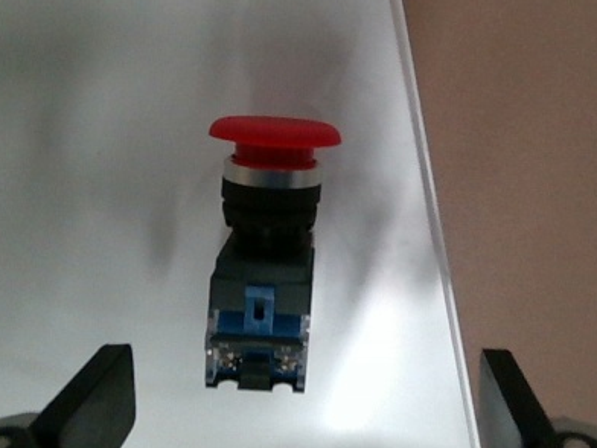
[request] How deep is the red button at (271, 238) relative to the fingertips, in the gripper's pointing direction in m? Use a full sentence.
[reply] Along the tool axis, the red button at (271, 238) sits beyond the tool tip by 0.012 m.
[request] Is my end effector aligned on the red button at (271, 238) inside 0.02 m?
[reply] no
